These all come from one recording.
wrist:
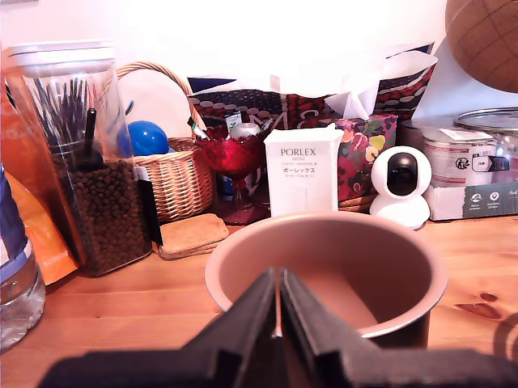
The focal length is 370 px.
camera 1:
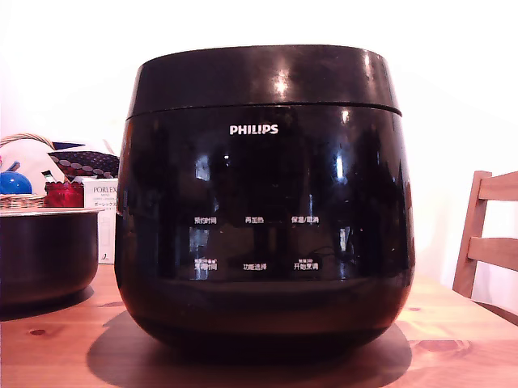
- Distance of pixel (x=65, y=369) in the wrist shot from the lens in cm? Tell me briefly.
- It's about 5.6 cm away.
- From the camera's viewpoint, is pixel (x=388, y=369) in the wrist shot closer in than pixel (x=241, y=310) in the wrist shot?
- yes
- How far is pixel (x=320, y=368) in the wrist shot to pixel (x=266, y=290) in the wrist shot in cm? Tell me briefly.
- Looks like 4.3 cm.
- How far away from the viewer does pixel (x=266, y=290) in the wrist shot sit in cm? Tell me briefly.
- Looks like 11.0 cm.
